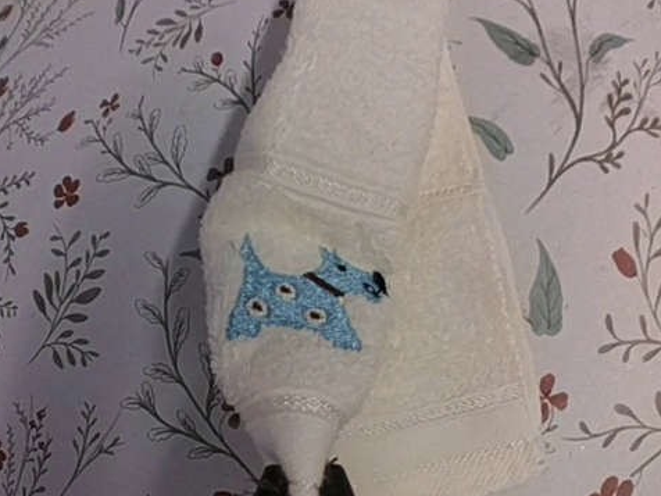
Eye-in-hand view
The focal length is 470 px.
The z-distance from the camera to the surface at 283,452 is 8.9 cm.
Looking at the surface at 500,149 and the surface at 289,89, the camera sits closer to the surface at 289,89.
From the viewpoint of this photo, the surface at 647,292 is 14.0 cm away.
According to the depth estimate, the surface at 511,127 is 16.2 cm from the camera.
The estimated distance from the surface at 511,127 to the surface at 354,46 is 6.6 cm.
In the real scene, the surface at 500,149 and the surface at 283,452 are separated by 12.6 cm, point to point.
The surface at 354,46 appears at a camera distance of 13.8 cm.
